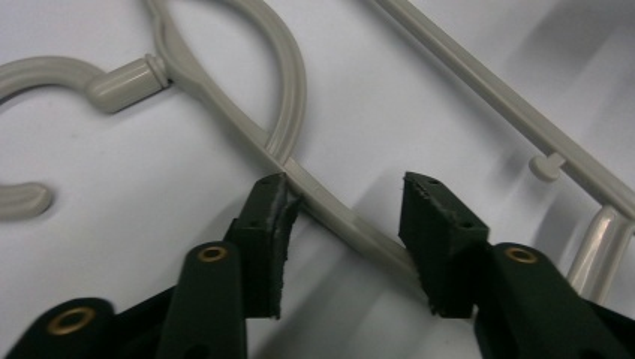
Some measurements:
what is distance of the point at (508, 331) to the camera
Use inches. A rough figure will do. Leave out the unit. 2
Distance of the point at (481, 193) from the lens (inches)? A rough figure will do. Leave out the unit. 5
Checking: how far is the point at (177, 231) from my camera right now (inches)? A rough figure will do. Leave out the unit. 5
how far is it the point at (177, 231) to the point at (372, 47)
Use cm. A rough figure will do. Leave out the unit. 12
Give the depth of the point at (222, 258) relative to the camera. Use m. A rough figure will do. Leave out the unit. 0.06
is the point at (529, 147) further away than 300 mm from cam no
